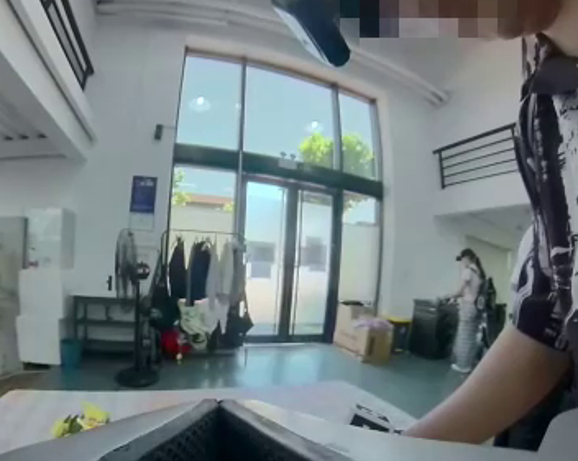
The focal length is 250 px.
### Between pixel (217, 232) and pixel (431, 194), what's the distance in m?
4.44 m

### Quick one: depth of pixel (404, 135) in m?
5.15 m

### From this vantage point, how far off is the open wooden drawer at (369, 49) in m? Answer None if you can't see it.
None

